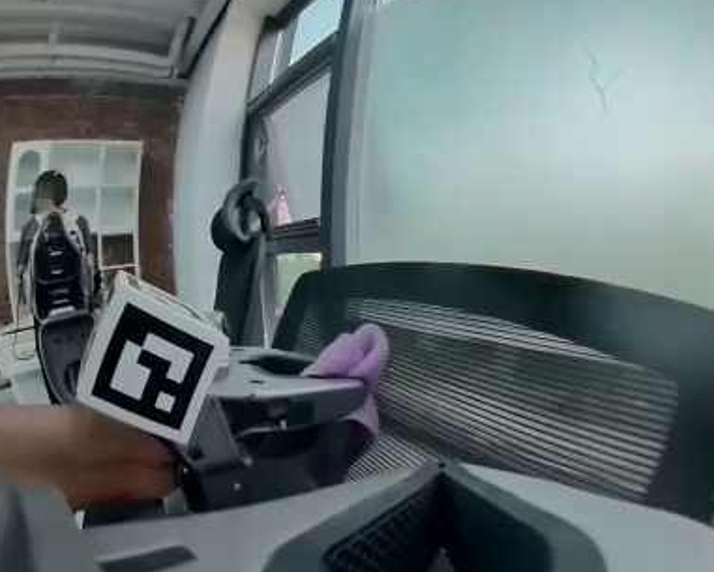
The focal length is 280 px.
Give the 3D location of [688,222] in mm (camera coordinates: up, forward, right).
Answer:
(167, 325, 649)

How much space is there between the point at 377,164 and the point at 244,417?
97.6 cm

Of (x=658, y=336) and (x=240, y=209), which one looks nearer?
(x=658, y=336)

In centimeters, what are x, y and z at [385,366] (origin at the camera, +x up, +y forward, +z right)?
(-7.4, 25.4, 2.4)

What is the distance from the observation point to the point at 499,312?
19.2 centimetres

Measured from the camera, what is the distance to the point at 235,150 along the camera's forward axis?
165.3 cm

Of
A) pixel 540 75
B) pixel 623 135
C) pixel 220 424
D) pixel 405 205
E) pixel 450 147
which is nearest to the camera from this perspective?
pixel 220 424

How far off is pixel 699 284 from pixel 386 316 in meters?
0.653

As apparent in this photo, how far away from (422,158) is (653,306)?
84.9 cm

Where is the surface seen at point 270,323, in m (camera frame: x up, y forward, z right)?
(-0.219, 1.768, -0.530)

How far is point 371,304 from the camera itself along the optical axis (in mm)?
303

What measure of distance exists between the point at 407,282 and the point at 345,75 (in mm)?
1038

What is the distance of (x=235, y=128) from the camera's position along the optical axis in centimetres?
163.3

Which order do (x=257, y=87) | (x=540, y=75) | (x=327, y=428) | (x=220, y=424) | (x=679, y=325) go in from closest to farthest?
1. (x=679, y=325)
2. (x=220, y=424)
3. (x=327, y=428)
4. (x=540, y=75)
5. (x=257, y=87)

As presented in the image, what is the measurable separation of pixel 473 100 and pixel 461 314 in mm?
771

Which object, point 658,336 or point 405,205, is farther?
point 405,205

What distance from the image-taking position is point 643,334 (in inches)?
4.23

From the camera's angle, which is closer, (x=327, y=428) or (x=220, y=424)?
(x=220, y=424)

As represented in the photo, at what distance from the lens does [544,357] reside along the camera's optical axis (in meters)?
0.158

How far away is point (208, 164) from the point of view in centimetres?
157.4

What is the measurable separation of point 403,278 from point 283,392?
152 mm

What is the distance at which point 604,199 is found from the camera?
467mm

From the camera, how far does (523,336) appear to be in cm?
17.3
